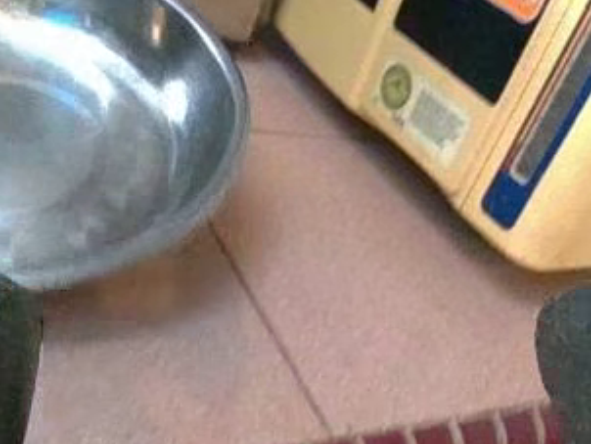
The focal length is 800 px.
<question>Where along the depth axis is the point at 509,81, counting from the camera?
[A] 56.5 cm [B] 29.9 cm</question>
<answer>B</answer>
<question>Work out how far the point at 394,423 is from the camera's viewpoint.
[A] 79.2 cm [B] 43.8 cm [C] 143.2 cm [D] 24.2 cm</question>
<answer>D</answer>
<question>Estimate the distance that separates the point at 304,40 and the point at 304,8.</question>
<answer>1.6 cm.</answer>
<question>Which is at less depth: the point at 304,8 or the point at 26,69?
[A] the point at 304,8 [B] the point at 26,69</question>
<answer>B</answer>
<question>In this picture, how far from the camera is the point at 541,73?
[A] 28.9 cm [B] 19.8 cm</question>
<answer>A</answer>
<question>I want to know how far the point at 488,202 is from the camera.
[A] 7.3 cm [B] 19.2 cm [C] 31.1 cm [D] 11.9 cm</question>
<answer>C</answer>
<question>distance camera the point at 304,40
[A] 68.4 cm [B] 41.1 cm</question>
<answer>B</answer>
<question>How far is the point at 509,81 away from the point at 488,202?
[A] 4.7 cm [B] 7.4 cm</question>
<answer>A</answer>
